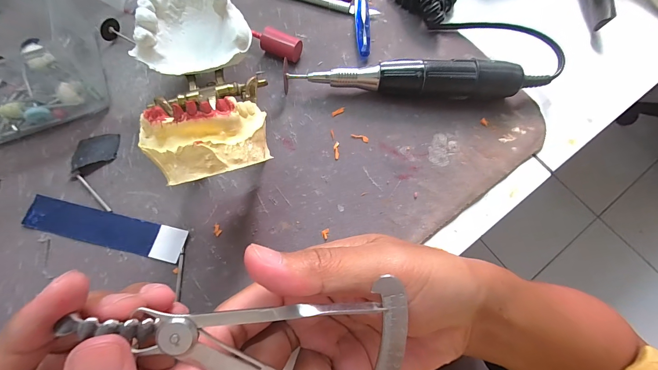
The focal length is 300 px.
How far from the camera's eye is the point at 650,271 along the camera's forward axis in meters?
0.934

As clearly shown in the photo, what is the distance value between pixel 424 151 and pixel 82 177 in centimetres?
23.8

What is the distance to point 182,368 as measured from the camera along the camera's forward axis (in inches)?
4.06

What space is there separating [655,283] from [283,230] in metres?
1.324

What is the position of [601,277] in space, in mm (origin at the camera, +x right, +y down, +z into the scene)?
(973, 331, 1058)

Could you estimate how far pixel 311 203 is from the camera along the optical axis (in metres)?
0.201

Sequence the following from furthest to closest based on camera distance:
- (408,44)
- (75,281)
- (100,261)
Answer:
(408,44), (100,261), (75,281)

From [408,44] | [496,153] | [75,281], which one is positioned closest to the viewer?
[75,281]

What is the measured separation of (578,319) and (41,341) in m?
0.312

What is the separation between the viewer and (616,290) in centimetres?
103.5

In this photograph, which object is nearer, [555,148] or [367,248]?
[367,248]

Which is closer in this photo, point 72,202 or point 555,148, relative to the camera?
point 72,202

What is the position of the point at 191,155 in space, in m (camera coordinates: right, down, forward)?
(-0.060, -0.013, 0.129)

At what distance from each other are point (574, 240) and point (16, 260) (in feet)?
4.738

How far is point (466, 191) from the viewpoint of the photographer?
20.7cm

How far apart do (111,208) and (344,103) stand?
177 mm

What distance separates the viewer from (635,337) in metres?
0.243

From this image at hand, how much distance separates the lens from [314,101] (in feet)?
0.754

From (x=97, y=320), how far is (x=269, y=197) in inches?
4.55

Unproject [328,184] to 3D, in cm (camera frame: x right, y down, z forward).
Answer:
(0.0, 0.0, 20.6)

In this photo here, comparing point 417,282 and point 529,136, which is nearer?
point 417,282

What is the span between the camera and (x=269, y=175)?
8.14 inches

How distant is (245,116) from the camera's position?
0.153m
